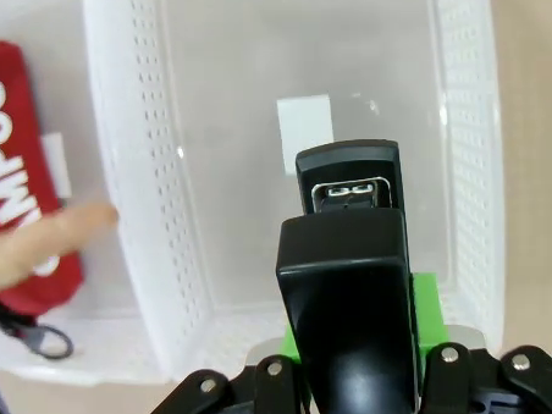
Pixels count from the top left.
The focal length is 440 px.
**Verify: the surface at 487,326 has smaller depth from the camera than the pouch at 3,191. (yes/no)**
Yes.

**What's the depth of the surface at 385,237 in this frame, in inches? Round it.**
4 inches.

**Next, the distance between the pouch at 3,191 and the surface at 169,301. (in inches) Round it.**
6 inches.

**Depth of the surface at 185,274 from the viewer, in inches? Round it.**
12 inches.

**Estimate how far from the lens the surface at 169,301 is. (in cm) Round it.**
29 centimeters.

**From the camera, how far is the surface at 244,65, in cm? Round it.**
29 centimeters.

